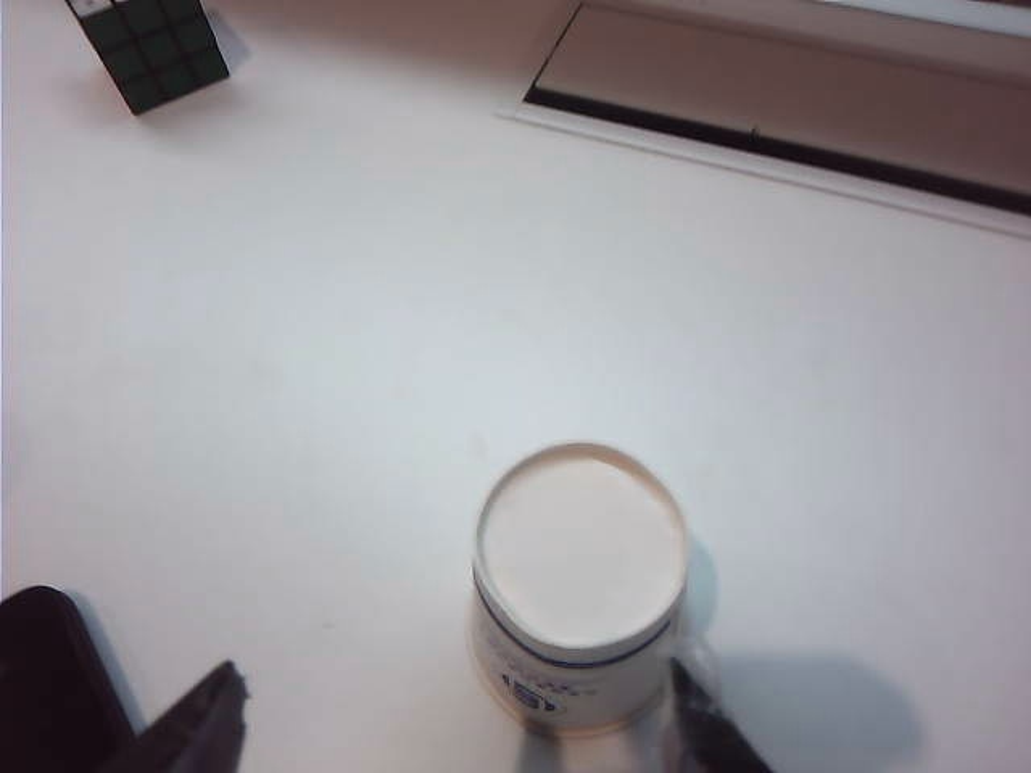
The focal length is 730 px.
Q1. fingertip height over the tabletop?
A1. 16.4 cm.

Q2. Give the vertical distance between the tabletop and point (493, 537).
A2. 8.4 cm.

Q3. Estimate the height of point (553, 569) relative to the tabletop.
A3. 8.4 cm.

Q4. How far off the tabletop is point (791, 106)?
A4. 0.0 cm.

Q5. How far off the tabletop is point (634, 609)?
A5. 8.6 cm.

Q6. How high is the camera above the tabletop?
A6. 26.5 cm.

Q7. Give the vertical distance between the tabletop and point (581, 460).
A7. 8.3 cm.

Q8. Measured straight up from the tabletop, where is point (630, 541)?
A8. 8.4 cm.

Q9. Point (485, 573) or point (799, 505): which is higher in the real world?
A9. Point (485, 573).

